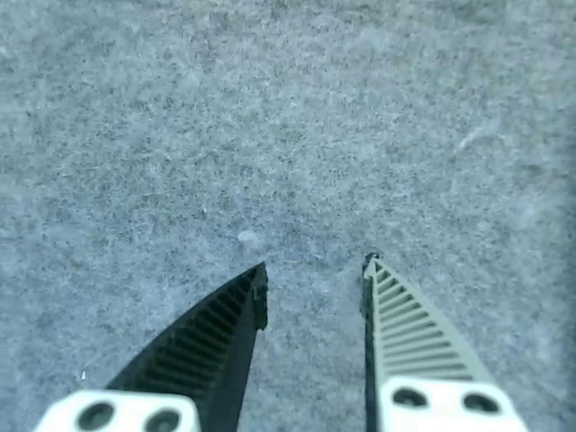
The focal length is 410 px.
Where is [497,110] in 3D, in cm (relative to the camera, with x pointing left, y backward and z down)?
(-7.2, -14.1, -3.7)

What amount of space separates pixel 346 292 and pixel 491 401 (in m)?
0.072

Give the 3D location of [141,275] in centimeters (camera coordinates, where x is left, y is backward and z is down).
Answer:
(5.4, -15.2, 2.2)

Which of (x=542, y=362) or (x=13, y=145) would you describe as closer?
(x=542, y=362)

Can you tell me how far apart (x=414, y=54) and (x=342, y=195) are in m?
0.056

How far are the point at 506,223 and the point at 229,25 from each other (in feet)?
0.400

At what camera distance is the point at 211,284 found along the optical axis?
14.7 centimetres

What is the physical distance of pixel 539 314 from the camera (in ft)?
0.449

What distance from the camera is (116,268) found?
0.504 ft

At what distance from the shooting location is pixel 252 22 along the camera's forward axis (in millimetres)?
151

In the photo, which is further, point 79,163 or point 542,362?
point 79,163

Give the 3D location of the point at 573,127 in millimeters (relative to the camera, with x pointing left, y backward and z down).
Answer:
(-97, -138, -30)

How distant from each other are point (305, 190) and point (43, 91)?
0.111 meters

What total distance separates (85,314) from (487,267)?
146 mm

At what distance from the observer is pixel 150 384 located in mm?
80

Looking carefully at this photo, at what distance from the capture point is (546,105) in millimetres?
139

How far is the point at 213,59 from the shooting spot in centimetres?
15.2

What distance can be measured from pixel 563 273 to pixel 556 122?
0.051m

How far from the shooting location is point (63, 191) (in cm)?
15.7

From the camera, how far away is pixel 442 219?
14.2 cm
